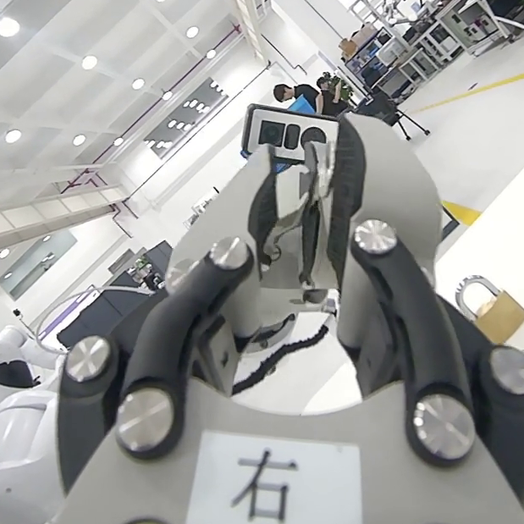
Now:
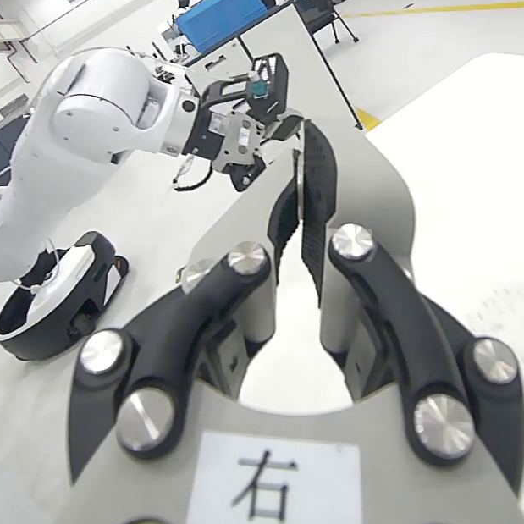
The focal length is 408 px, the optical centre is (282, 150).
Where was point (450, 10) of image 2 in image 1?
out of view
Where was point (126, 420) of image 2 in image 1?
on the gripper
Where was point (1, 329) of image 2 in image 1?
hidden
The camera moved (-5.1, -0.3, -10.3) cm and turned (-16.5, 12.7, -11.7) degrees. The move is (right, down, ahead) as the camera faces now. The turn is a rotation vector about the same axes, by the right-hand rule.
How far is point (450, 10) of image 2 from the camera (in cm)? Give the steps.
In image 1: out of view, so can't triangulate
Estimated depth ~ 355.5 cm
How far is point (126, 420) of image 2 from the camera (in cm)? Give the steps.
In image 1: it moves with the camera, so can't triangulate
Estimated depth ~ 5.9 cm
